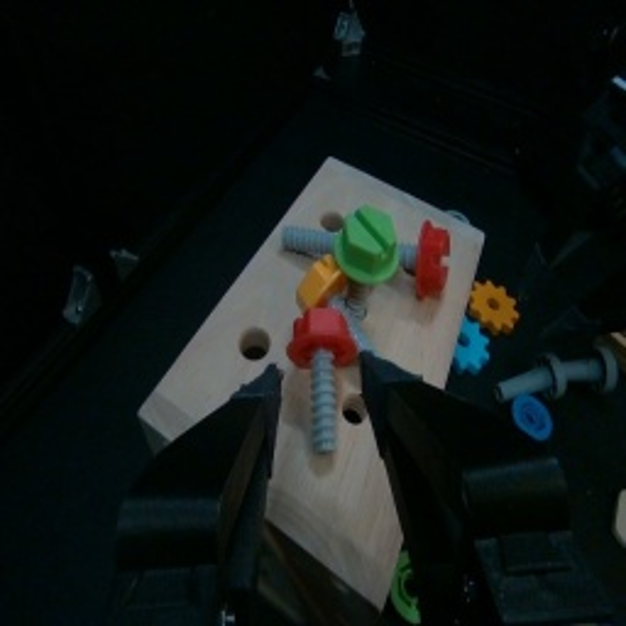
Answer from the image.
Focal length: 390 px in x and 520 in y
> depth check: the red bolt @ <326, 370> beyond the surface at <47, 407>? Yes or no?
No.
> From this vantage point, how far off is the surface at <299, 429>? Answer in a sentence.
In this image, the depth of the surface at <299, 429> is roughly 17.2 cm.
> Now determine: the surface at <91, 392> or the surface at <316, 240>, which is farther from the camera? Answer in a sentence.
Between the surface at <91, 392> and the surface at <316, 240>, the one lying at greater depth is the surface at <91, 392>.
